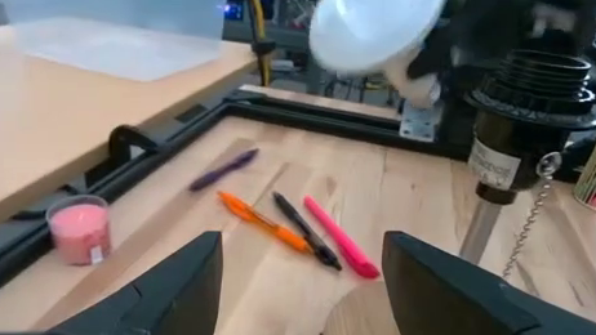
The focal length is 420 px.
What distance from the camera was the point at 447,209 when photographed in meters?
0.497

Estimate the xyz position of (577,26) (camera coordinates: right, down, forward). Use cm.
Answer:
(18.7, -9.5, 29.5)

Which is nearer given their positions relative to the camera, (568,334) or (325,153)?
(568,334)

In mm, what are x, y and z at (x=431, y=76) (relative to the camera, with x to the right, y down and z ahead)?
(100, -69, 326)

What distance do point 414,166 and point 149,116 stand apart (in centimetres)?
39.7

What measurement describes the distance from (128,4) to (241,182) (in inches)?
19.21

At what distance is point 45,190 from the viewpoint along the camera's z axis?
0.447 metres

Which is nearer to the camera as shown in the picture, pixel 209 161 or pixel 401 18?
pixel 401 18

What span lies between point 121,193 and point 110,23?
0.485 metres

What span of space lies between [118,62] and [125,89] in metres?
0.112

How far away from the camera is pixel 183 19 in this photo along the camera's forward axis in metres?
0.835

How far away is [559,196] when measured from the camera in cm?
55.3

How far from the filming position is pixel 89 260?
1.146 ft

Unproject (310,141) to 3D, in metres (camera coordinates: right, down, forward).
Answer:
(0.017, -0.040, 0.637)

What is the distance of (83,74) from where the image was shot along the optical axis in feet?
2.582

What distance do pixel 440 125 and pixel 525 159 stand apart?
0.478 metres

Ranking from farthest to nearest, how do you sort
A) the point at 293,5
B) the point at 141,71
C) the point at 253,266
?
the point at 293,5 → the point at 141,71 → the point at 253,266

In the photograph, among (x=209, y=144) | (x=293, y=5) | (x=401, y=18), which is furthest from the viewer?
(x=293, y=5)

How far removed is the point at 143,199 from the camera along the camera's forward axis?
45.2 cm

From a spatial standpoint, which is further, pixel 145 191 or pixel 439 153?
pixel 439 153

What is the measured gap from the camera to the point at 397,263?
9.6cm

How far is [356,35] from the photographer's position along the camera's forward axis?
11.16 inches

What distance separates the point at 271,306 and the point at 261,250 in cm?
7.1
